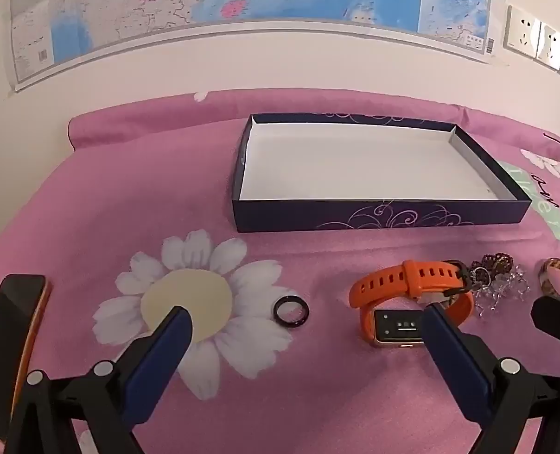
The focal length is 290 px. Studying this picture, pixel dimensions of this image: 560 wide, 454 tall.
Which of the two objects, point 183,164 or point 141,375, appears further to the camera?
point 183,164

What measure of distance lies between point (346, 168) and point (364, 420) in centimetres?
24.3

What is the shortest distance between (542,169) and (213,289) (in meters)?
0.533

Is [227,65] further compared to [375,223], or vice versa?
[227,65]

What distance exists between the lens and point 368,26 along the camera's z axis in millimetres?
328

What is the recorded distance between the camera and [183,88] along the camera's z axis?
1.311 ft

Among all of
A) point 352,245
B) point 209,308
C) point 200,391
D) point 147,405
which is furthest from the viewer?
point 352,245

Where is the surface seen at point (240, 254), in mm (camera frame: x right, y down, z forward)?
(-29, 21, 210)

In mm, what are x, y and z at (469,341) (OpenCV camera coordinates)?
(61, 38, 72)

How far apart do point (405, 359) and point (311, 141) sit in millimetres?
271

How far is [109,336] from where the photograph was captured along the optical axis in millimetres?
155

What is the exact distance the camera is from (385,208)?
21.1 cm

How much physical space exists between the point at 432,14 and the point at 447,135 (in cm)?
20.3

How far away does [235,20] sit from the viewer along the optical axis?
33.0cm

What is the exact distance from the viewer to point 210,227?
233 mm

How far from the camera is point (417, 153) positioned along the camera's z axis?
1.064ft

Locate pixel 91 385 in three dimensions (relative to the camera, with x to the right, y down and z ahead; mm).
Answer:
(-54, 44, 58)

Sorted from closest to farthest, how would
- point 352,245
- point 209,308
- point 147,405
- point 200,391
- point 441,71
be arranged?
point 147,405 < point 200,391 < point 209,308 < point 352,245 < point 441,71

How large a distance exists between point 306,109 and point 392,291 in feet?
1.133

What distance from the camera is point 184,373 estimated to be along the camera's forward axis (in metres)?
0.140

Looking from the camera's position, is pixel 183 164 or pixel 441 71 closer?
pixel 183 164

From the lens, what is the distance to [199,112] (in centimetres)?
40.0

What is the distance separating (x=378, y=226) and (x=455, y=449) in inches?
7.03
